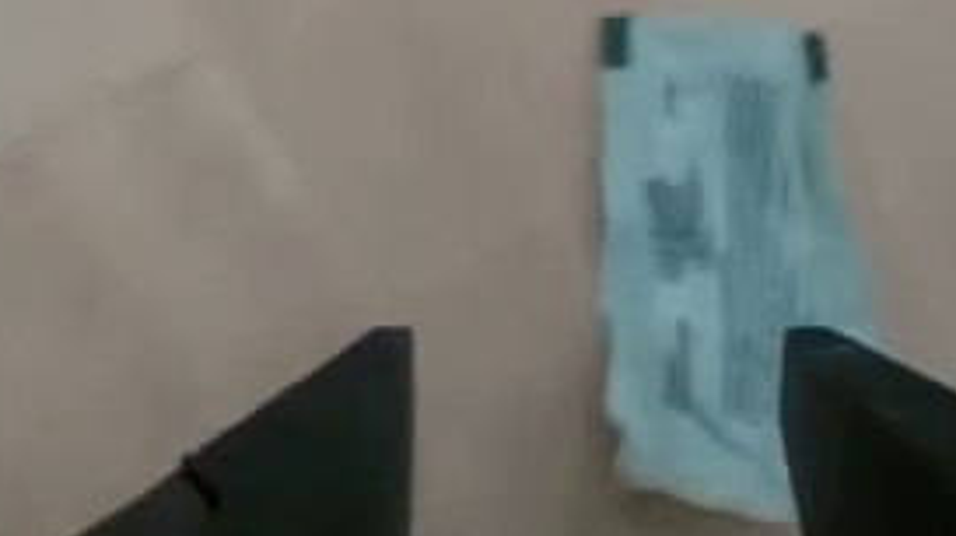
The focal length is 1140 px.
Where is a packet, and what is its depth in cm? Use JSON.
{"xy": [723, 257], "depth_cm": 13.7}
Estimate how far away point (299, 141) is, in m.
0.132
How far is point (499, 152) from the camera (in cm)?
13.7
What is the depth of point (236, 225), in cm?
12.8
